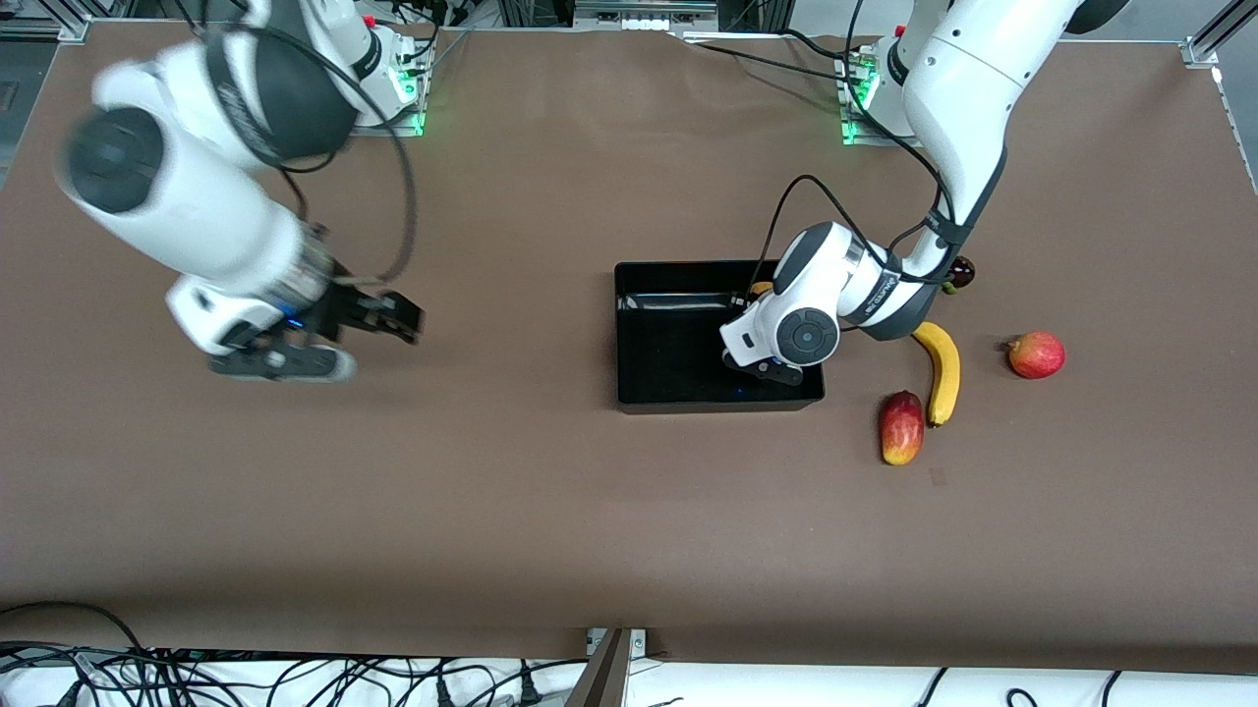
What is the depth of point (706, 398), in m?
1.086
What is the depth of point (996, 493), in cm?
103.7
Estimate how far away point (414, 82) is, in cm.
128.7
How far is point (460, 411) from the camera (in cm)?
108.0
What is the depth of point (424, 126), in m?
1.260
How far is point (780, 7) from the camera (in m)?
2.057
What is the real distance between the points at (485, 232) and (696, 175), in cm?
41.4
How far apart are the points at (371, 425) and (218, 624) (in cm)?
36.1
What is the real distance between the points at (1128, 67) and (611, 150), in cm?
108.2
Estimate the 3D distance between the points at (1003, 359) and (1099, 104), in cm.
61.9
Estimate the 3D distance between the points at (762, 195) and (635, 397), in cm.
46.2
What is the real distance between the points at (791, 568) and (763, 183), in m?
0.698
